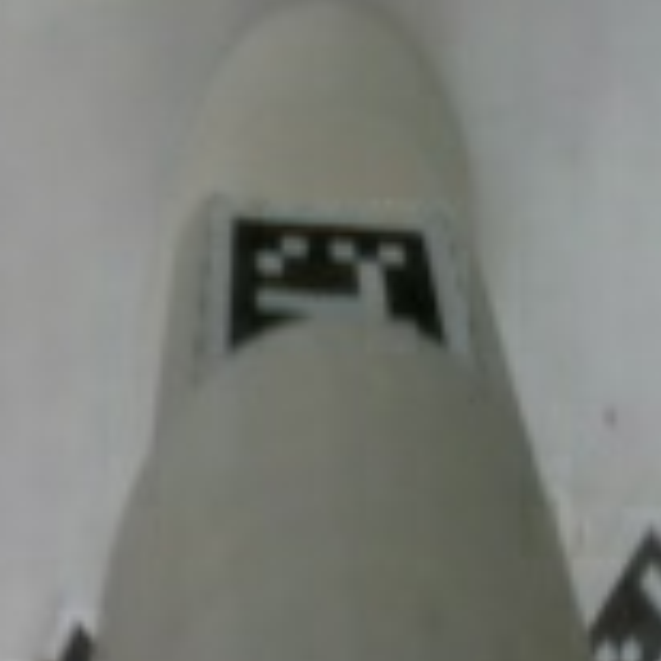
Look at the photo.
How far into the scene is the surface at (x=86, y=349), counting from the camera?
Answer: Roughly 15.8 cm
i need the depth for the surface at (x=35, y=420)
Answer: Roughly 16.1 cm
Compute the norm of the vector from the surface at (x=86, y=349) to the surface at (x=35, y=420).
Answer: Roughly 1.1 cm
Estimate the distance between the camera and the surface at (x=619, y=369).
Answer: Roughly 15.4 cm
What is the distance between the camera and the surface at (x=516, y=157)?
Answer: Roughly 14.8 cm
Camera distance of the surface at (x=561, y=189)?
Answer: Roughly 14.8 cm
